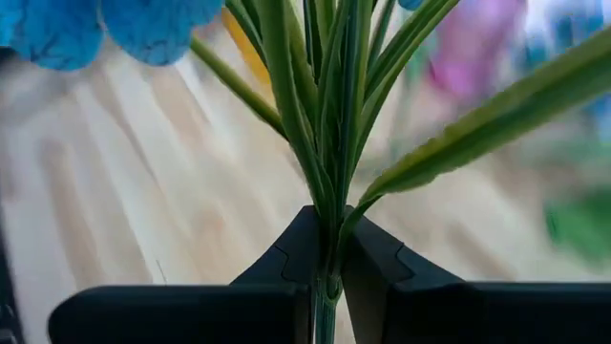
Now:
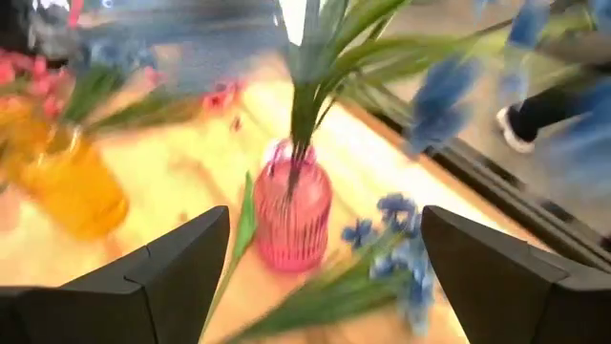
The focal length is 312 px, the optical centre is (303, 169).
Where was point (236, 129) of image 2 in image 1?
out of view
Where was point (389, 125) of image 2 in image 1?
out of view
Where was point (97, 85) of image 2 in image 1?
out of view
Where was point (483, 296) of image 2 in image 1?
on the gripper
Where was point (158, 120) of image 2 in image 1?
out of view
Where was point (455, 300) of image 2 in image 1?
on the gripper
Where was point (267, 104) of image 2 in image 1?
out of view
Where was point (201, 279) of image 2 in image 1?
on the gripper
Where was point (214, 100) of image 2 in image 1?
out of view
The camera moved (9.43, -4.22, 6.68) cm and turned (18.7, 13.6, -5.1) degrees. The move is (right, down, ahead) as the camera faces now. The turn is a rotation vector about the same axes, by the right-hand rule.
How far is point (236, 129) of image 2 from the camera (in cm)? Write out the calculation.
Same point in image 1: out of view, so can't triangulate
Depth by eye ≈ 40.8 cm
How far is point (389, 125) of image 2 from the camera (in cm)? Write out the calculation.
Same point in image 1: out of view, so can't triangulate
Depth by eye ≈ 42.1 cm
